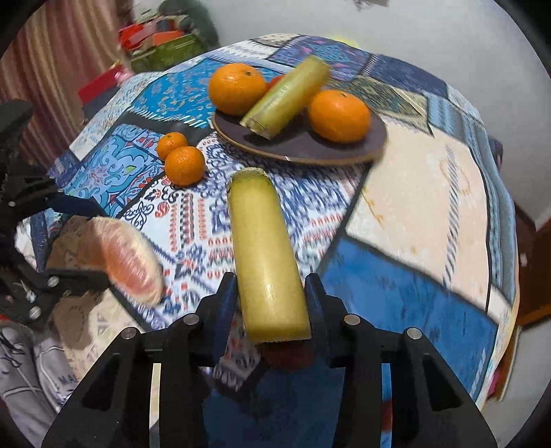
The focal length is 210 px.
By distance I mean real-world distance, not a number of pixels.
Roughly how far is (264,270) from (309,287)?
0.080ft

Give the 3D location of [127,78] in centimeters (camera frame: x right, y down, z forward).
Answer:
(-62.4, -66.1, 60.3)

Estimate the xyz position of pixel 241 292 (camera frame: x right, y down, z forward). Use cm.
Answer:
(-1.4, 3.2, 10.2)

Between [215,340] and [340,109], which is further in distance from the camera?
[340,109]

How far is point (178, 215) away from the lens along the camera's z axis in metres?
0.159

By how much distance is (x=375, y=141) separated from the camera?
18.3 cm

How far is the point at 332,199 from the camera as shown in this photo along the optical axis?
0.163 metres

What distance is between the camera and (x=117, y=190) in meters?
0.182

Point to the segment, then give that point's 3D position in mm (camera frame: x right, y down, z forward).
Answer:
[129,260], at (-94, 22, 121)

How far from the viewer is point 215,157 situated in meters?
0.195

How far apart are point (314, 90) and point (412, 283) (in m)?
0.191

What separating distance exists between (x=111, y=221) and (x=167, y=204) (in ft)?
0.169

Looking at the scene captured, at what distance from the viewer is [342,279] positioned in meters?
0.134

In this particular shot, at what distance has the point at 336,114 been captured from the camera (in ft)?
0.544

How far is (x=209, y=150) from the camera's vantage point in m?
0.201

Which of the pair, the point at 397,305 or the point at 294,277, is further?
the point at 397,305

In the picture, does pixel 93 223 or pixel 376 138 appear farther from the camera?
pixel 376 138

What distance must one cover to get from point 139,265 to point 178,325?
7.3 centimetres
